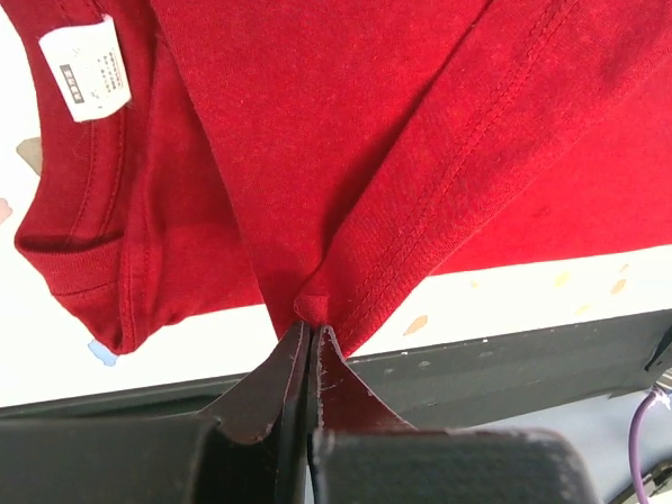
The range from the camera to the spot at pixel (258, 44) is 14.0 cm.
From the viewpoint of this photo, the spot at pixel (618, 466) is 56.7 cm away.
The offset in depth of the spot at pixel (502, 5) relative to the spot at pixel (194, 455) is 12.3 cm.
Ranking the spot at pixel (420, 210) and the spot at pixel (95, 90) by depth, the farther comes out as the spot at pixel (420, 210).
In camera coordinates, the spot at pixel (663, 55) has a depth of 17.6 cm.
Straight-line distance, the spot at pixel (194, 455) to the spot at pixel (618, 466): 70.9 cm.
